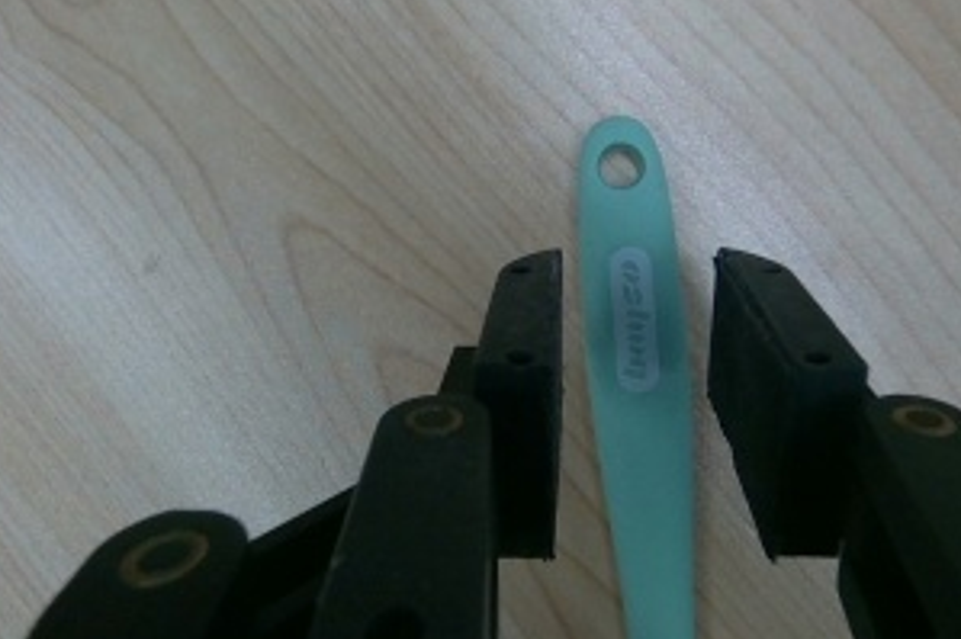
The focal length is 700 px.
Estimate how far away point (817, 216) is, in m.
0.127
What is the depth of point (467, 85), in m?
0.126
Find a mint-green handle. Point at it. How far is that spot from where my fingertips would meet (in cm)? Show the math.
Where the fingertips would meet: pixel (635, 303), depth ≈ 11.2 cm
Mint-green handle: pixel (631, 274), depth ≈ 10.2 cm
Forward = object depth - fingertip depth = 10.2 - 11.2 = -1.0 cm
Right of the fingertips ≈ -0.1 cm
Down from the fingertips ≈ -0.5 cm
Straight-line distance = √(forward² + right² + down²) = √((-1.0)² + (-0.1)² + (-0.5)²) = 1.1 cm
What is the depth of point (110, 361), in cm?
12.8
